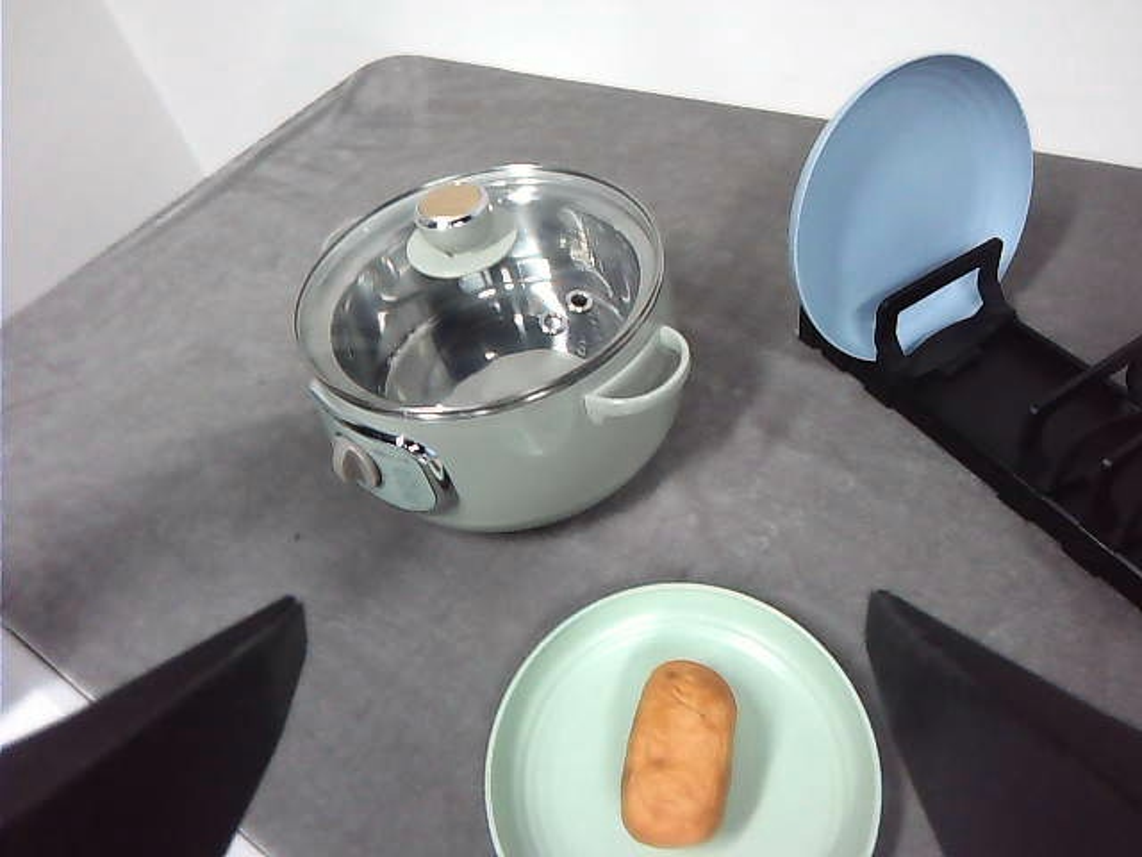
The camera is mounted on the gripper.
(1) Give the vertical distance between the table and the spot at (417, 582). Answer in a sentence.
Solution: The spot at (417, 582) is 0.0 centimeters above the table.
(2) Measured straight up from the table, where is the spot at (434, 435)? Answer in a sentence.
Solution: Relative to the table, the height of the spot at (434, 435) is 12.2 centimeters.
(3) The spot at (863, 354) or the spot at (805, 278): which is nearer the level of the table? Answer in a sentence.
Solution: Of the spot at (863, 354) and the spot at (805, 278), the spot at (863, 354) is lower.
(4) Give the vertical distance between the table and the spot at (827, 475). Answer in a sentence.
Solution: Measured up from the table, the spot at (827, 475) is at 0.0 centimeters.
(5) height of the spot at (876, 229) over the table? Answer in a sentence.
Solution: Measured up from the table, the spot at (876, 229) is at 9.0 centimeters.
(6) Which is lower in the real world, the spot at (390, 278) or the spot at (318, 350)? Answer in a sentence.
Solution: Of the spot at (390, 278) and the spot at (318, 350), the spot at (390, 278) is lower.
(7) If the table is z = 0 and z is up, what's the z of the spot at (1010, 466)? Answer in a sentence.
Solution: Measured up from the table, the spot at (1010, 466) is at 2.4 centimeters.
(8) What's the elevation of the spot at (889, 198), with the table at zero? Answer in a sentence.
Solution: Measured up from the table, the spot at (889, 198) is at 10.6 centimeters.
